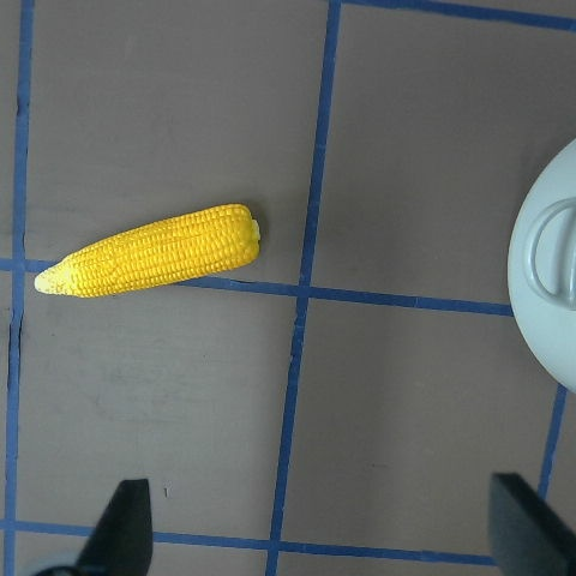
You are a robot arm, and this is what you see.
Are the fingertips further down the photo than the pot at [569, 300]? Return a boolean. True
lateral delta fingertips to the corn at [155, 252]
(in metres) 0.101 metres to the left
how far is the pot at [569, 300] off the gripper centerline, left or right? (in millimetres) 177 millimetres to the right
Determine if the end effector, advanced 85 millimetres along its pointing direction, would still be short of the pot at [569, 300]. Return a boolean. True
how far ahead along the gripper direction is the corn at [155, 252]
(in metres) 0.267 metres
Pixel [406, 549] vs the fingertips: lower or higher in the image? Lower
